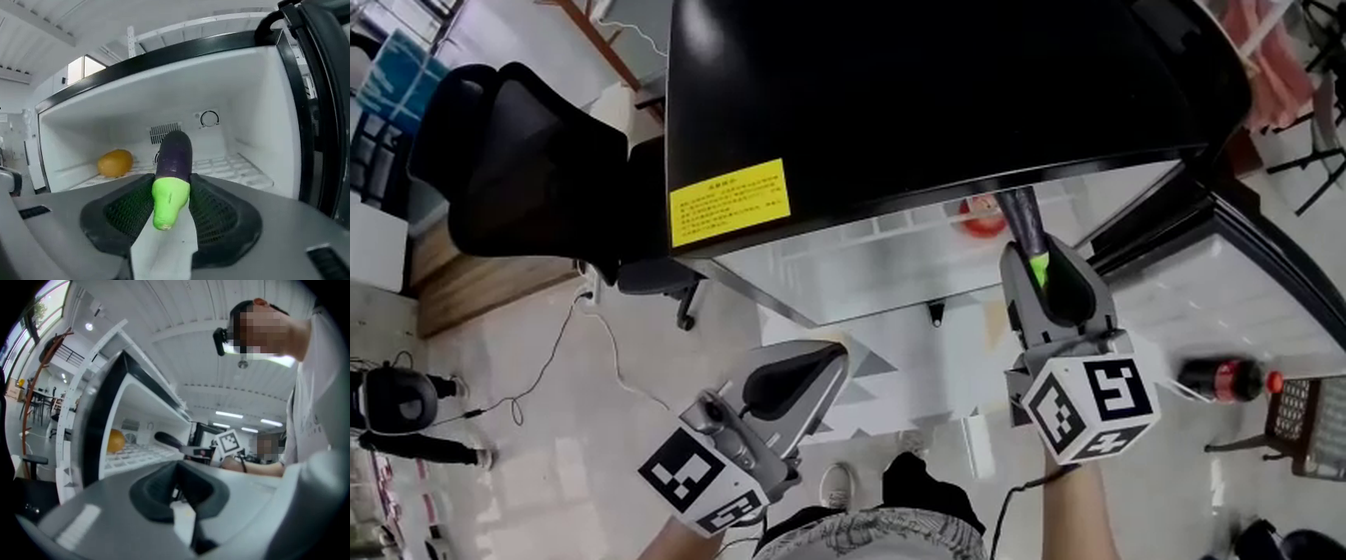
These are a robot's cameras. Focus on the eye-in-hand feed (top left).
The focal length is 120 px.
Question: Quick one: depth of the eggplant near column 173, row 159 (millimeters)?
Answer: It's roughly 118 millimeters from the lens.

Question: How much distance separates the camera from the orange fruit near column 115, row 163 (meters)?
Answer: It's about 0.255 meters away.

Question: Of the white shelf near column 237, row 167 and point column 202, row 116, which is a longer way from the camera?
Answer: Point column 202, row 116 is more distant.

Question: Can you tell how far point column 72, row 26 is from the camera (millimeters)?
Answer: Approximately 1007 millimeters.

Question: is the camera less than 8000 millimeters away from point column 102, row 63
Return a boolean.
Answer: true

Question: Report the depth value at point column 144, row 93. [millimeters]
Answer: 157 millimeters or so.

